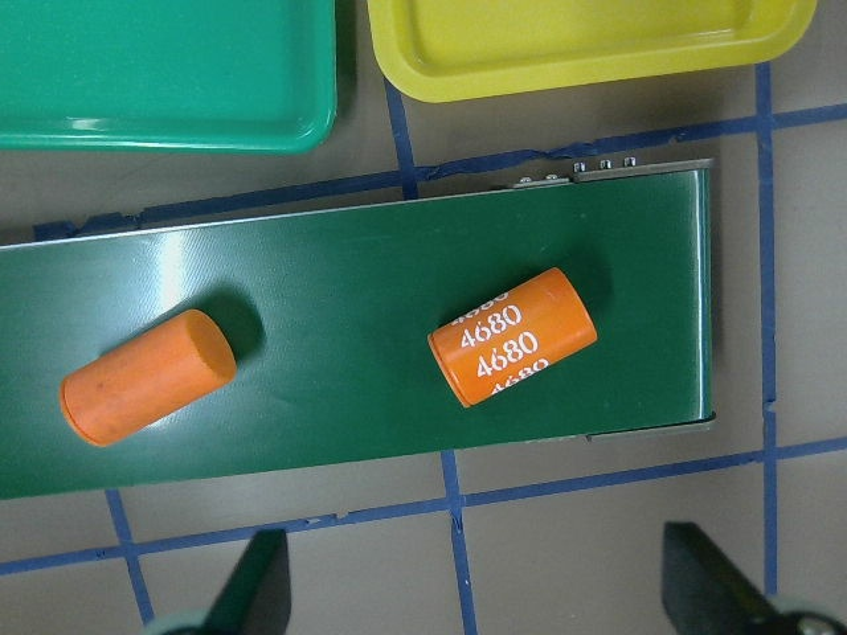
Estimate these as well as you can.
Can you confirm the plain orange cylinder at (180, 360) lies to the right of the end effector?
No.
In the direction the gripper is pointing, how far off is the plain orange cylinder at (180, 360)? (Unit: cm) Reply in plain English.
Along where the gripper points, the separation between its tips and the plain orange cylinder at (180, 360) is 17.3 centimetres.
